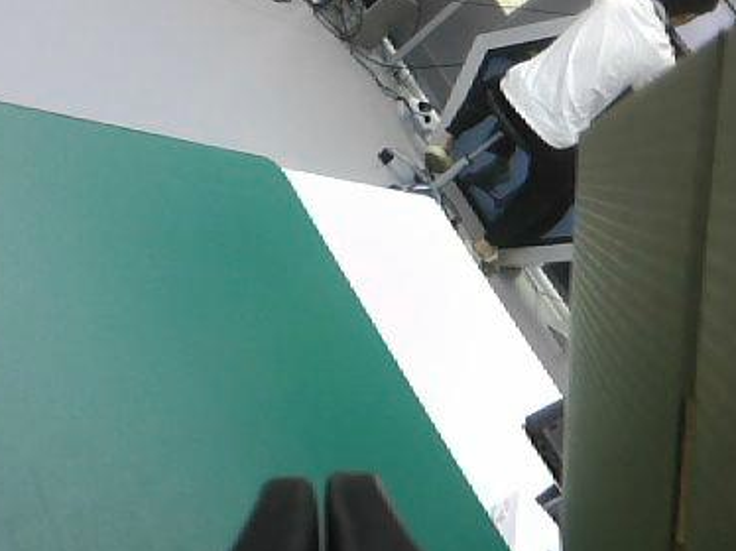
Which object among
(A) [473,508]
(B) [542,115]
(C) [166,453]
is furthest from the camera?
(B) [542,115]

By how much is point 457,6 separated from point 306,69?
960 millimetres

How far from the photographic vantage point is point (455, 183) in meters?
4.282

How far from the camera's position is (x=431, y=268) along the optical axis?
175.1cm

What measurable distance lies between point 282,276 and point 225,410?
0.722 feet

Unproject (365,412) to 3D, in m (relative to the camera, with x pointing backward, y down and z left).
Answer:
(-0.871, 0.123, 0.003)

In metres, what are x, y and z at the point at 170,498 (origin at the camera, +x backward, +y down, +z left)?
(-0.605, 0.141, 0.125)

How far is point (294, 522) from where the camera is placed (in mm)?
101

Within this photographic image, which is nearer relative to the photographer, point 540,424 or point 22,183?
point 22,183

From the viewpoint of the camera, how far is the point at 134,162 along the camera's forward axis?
2.669 ft

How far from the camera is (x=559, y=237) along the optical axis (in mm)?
4027

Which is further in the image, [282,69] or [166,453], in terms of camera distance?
[282,69]

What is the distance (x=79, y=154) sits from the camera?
0.757m

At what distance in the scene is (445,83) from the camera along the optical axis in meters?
4.769

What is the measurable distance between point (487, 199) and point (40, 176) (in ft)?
11.713

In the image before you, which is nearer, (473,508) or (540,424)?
(473,508)

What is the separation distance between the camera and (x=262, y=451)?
71.1 centimetres

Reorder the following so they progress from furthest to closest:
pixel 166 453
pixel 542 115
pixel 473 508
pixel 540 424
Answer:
1. pixel 542 115
2. pixel 540 424
3. pixel 473 508
4. pixel 166 453

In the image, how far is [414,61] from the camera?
4.843 meters

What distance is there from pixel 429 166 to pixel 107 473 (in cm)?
375.2

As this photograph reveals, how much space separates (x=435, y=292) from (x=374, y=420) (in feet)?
2.731

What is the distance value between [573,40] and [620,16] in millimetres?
198

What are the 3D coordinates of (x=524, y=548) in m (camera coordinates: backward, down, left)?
(-1.019, 0.283, -0.161)
